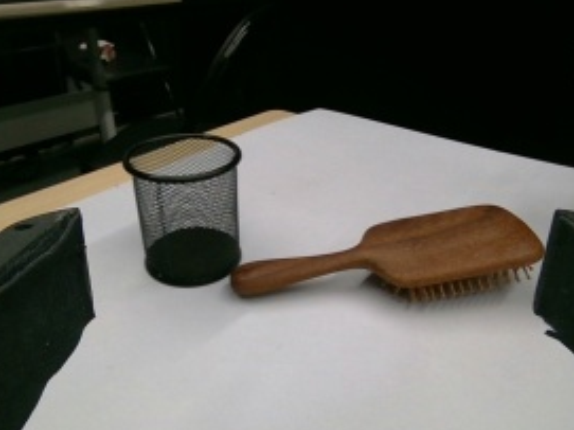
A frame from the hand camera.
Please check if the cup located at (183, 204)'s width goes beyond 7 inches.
No.

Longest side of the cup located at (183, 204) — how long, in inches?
Around 5.0 inches.

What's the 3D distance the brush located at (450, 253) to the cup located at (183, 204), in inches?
Around 8.0 inches.

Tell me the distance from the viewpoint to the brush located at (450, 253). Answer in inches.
Around 13.7 inches.

